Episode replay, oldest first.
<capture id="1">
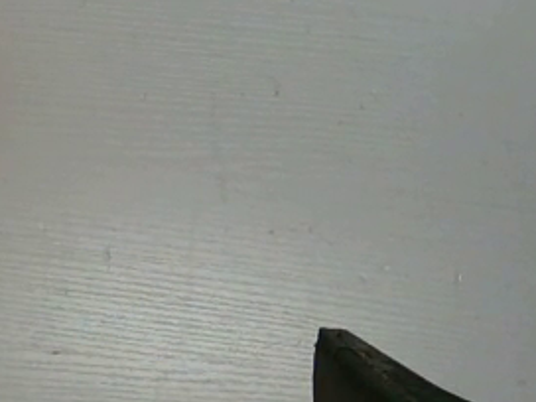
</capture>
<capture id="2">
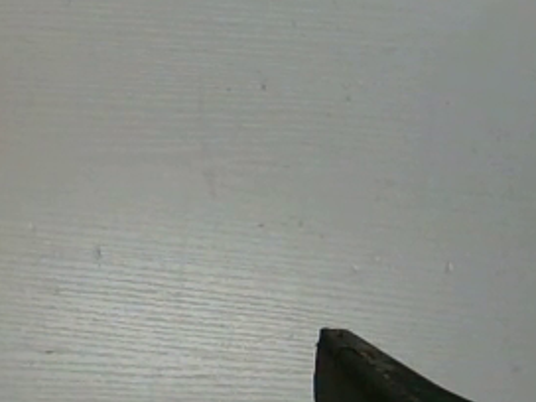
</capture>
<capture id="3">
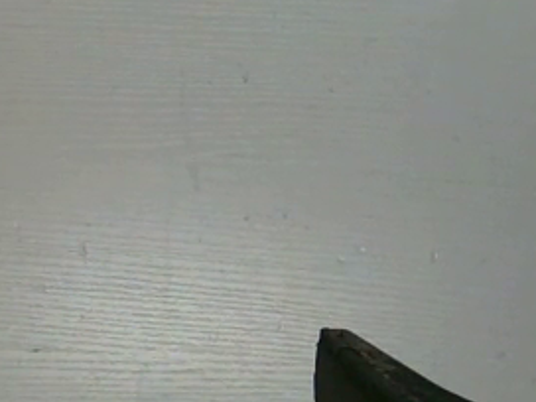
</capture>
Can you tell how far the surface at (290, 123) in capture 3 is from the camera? 40 cm.
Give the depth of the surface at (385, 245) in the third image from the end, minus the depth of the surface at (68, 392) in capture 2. 5 cm.
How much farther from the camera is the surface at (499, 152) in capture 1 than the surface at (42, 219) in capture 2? 6 cm.
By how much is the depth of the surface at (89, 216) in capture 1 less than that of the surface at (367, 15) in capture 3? 6 cm.
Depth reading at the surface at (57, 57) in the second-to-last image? 39 cm.
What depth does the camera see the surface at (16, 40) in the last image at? 38 cm.
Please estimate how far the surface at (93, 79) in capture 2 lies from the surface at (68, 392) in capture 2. 16 cm.
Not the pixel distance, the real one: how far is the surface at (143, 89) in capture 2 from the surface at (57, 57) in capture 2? 5 cm.
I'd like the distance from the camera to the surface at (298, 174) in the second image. 39 cm.
